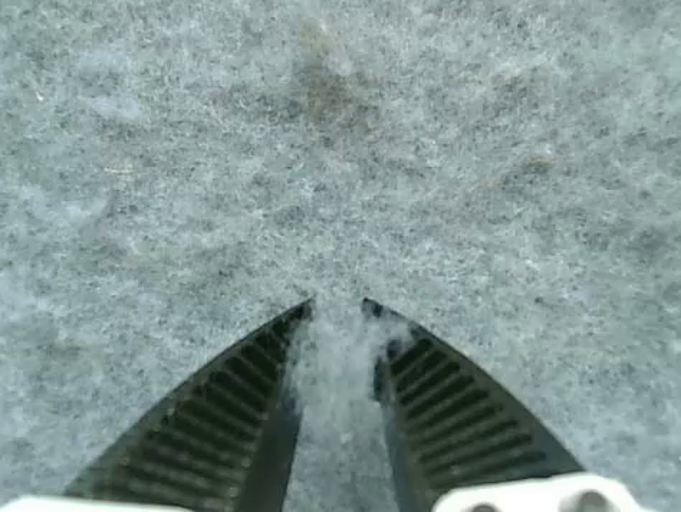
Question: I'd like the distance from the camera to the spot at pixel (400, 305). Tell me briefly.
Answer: It's about 13.7 centimeters away.

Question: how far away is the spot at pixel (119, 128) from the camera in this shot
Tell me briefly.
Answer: Depth: 14.5 centimeters.

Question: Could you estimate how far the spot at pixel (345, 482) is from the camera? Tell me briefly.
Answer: Close to 13.6 centimeters.

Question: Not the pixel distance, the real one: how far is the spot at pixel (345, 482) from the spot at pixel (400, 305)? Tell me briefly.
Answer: Close to 3.8 centimeters.

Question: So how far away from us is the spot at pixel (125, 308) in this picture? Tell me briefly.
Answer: Its depth is about 14.2 centimeters.

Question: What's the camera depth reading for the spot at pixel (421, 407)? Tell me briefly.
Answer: It's about 10.2 centimeters away.

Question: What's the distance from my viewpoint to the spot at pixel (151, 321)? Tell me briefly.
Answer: It's about 14.1 centimeters away.

